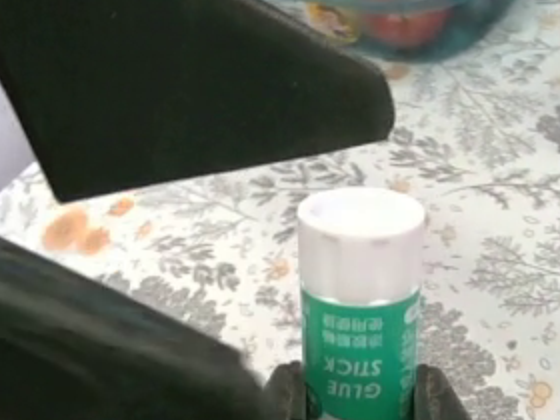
How far from pixel (223, 185) is pixel (323, 57)? Use centimetres.
Answer:
52.5 centimeters
Tell me the distance from the camera to pixel (223, 185). Use centimetres.
Answer:
67.1 centimeters
I'd like the distance from the camera to pixel (487, 111). Use centimetres.
Answer:
60.5 centimeters
how far is it pixel (487, 111) to pixel (223, 407)
Use centimetres.
Answer:
57.2 centimeters
Pixel (247, 411) to pixel (553, 205), how far? Use centimetres.
Answer:
49.2 centimeters
Which of pixel (247, 411) and pixel (323, 57) is the camera farther from?
Answer:
Pixel (323, 57)
If I'm looking through this camera, how far away is pixel (223, 407)? Use centimetres.
Answer:
6.6 centimeters
Work out how far pixel (553, 205) is from the camera's viewpoint. Use centimetres.
Answer:
52.0 centimeters
